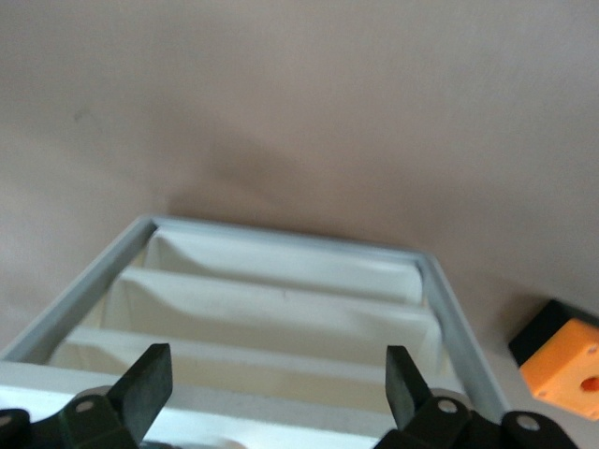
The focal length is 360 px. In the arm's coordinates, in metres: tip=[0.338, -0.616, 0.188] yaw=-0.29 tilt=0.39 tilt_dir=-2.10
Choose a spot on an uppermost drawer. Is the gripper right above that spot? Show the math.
Uppermost drawer: at (282, 424)
Going straight down, the gripper lands at: (310, 199)
Gap right in the image ≈ 0.003 m
Gap up in the image ≈ -0.020 m
Image right, in the arm's axes = (cos(yaw), sin(yaw)) = (cos(-0.29), sin(-0.29)) = (0.958, -0.286)
Image up, in the arm's axes = (-sin(yaw), cos(yaw)) = (0.286, 0.958)
Move = gap right × image right + gap up × image up = 0.003 × (0.958, -0.286) + (-0.020) × (0.286, 0.958) = (-0.003, -0.020) m
Goal = tip + move = (0.338, -0.616) + (-0.003, -0.020) = (0.335, -0.636) m
Distance to move = √((-0.003)² + (-0.020)²) = 0.02022 m
Lined up (within 0.02 m)? 0.02022 ≥ 0.02, so no
